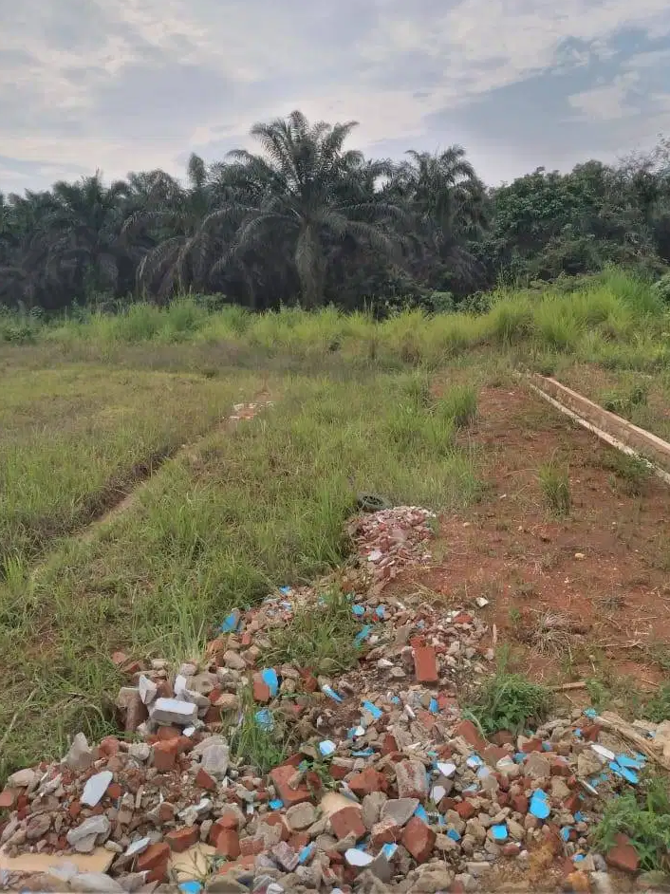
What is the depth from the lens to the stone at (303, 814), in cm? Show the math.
Opposite edges: (285, 816), (317, 816)
True size parallel to the image plane: about 10.6 cm
Size in the image = 317 - 285 = 32 px
Focal length: about 680 px
Depth = focal length * true size / size in the image = 680 * 10.6 / 32 = 225.2 cm
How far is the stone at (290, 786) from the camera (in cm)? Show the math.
Opposite edges: (284, 765), (298, 804)
True size parallel to the image plane: about 14.5 cm
Size in the image = sqrt((298 - 284)^2 + (804 - 765)^2) = 41 px
Depth = focal length * true size / size in the image = 680 * 14.5 / 41 = 240.5 cm
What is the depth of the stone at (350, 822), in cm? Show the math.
Opposite edges: (329, 822), (364, 822)
True size parallel to the image plane: about 11.4 cm
Size in the image = 364 - 329 = 35 px
Depth = focal length * true size / size in the image = 680 * 11.4 / 35 = 221.5 cm
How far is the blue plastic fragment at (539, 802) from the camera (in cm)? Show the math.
Opposite edges: (539, 788), (539, 819)
True size parallel to the image plane: about 10.2 cm
Size in the image = 819 - 788 = 31 px
Depth = focal length * true size / size in the image = 680 * 10.2 / 31 = 223.7 cm
